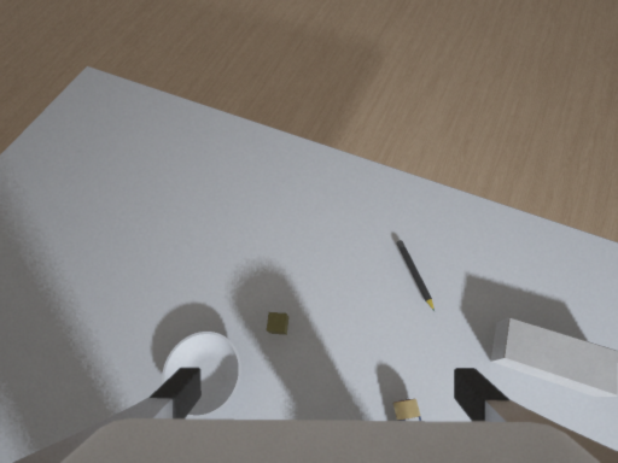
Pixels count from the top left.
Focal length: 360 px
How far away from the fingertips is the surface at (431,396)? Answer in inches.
12 inches
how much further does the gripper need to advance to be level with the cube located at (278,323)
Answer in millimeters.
279 millimeters
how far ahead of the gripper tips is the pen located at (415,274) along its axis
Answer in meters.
0.31 meters
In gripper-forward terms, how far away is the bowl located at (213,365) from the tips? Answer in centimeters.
28 centimeters
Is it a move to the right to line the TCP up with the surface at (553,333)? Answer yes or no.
yes
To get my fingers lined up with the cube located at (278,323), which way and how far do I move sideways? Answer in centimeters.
left by 6 centimeters
